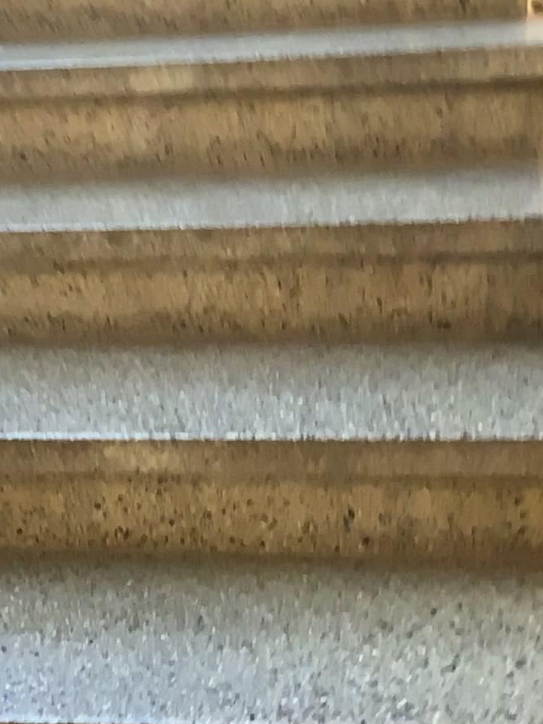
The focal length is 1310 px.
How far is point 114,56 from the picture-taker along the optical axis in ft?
6.84

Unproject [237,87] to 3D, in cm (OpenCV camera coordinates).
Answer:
(-5, -41, 196)

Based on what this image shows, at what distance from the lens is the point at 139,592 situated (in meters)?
1.44

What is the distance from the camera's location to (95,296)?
1.74m

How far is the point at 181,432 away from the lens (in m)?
1.50

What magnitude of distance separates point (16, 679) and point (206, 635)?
20 cm

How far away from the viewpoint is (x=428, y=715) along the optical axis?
4.00 feet

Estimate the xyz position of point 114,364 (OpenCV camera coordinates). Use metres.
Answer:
(-0.20, 0.00, 1.64)

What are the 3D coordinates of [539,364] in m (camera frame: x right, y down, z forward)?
(0.32, 0.00, 1.61)

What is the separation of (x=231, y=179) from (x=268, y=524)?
58 centimetres

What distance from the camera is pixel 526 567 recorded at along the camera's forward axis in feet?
4.83

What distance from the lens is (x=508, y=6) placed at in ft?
7.03

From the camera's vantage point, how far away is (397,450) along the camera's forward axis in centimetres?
147

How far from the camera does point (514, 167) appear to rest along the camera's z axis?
1.85m
